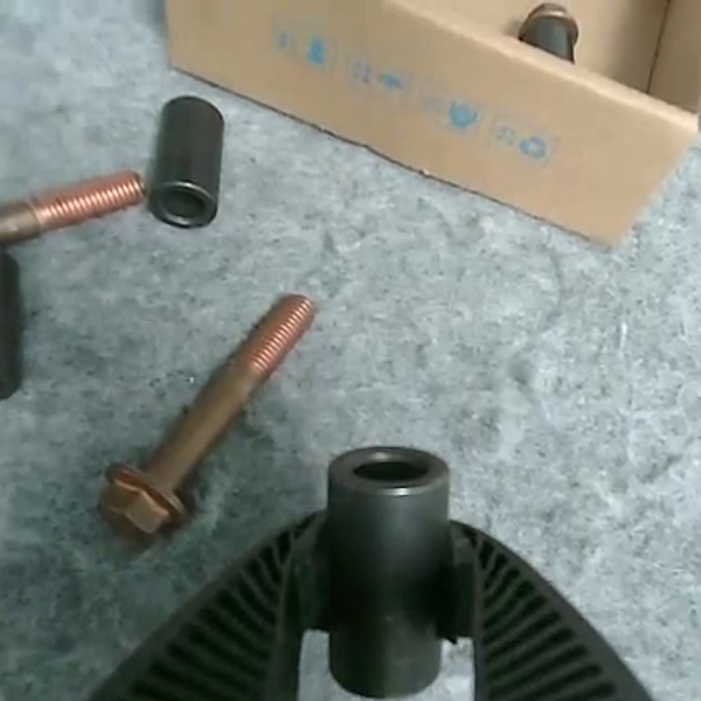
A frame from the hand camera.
If the sleeve at (388,578) were picked up and set down at the loose bolt at (211,414), it would have traveled across the image to the left.
Toward the cardboard box at (441,108), the loose bolt at (211,414) needs a camera-frame move of 5.4 centimeters to the right, 8.6 centimeters up and 3.6 centimeters forward.
Compared with the cardboard box at (441,108), the sleeve at (388,578) is, in distance from the camera, closer.
In image terms, the vertical direction the sleeve at (388,578) must move to reach the loose bolt at (211,414) is up.
